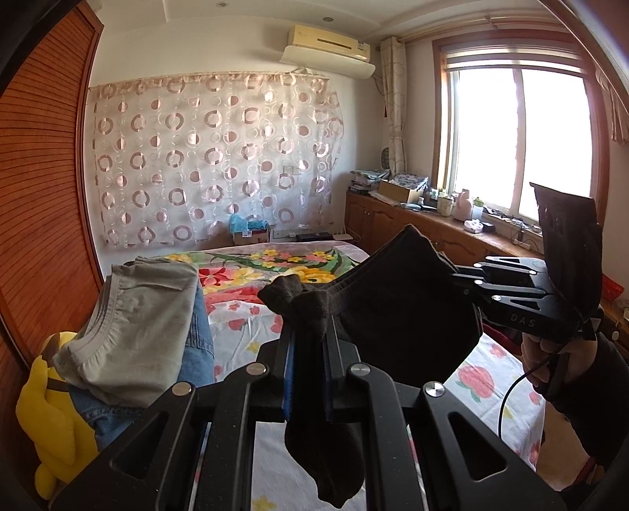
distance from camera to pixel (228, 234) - 2.0 m
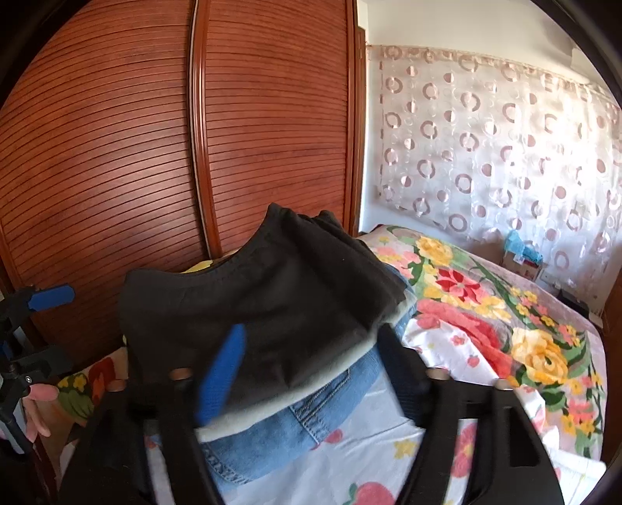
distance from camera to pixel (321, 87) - 0.8 m
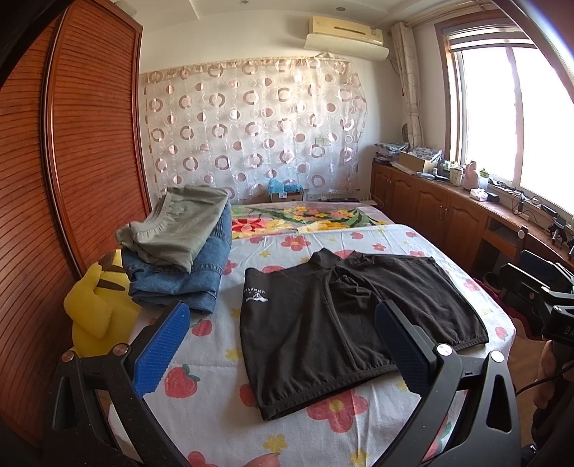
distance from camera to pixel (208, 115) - 1.7 m
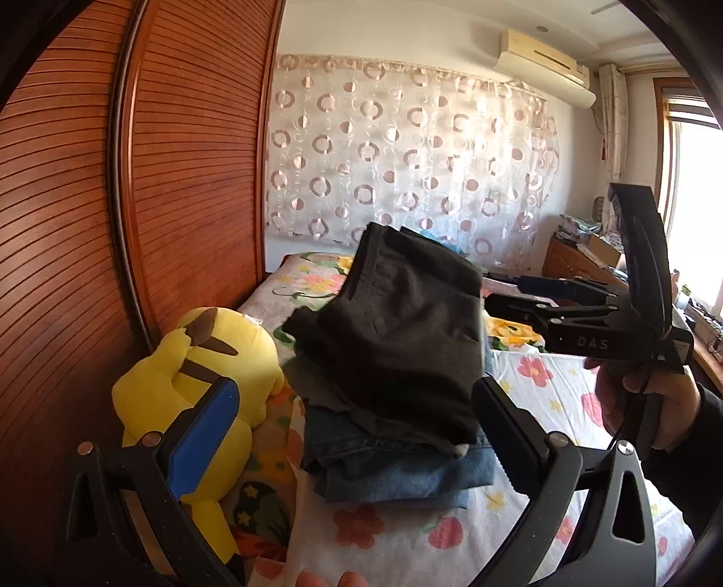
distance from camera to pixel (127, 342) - 0.5 m
